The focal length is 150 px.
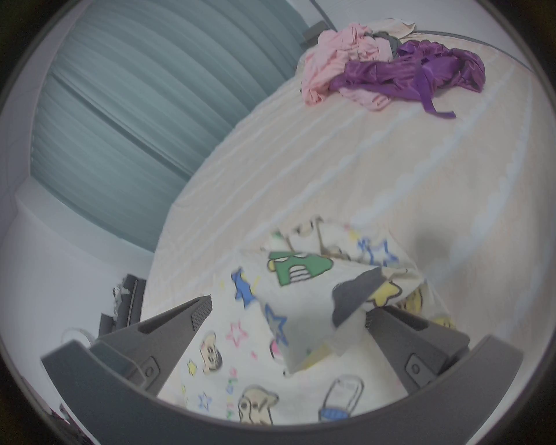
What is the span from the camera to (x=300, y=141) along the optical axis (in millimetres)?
266

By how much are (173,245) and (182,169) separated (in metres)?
1.09

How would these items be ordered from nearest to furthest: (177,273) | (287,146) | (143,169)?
1. (287,146)
2. (177,273)
3. (143,169)

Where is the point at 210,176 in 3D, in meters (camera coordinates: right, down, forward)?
(-0.293, -0.202, 0.605)

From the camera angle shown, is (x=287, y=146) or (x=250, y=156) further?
(x=250, y=156)

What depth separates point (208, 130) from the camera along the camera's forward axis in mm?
1108

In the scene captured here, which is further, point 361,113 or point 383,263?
point 361,113

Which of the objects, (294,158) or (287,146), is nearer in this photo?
(294,158)

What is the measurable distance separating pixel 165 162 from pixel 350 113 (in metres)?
1.58

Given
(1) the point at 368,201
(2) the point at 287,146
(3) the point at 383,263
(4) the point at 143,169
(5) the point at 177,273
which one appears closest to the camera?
(3) the point at 383,263

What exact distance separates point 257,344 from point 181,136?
1533mm

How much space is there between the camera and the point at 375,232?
11.3 cm

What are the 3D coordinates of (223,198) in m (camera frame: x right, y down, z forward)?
(-0.142, -0.065, 0.377)

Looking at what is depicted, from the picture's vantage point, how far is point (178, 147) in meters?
1.12

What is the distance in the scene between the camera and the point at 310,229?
0.13m

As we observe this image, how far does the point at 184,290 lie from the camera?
0.30m

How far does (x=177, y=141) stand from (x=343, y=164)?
4.872ft

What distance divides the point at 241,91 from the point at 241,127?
578 mm

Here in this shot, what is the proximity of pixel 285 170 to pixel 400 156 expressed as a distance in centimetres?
17.3

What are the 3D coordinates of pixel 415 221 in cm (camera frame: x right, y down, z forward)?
(11.6, -0.2, 9.9)

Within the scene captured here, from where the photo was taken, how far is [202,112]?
98.9cm

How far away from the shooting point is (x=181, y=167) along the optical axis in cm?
125.2

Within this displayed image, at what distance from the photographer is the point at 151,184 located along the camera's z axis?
4.100 ft
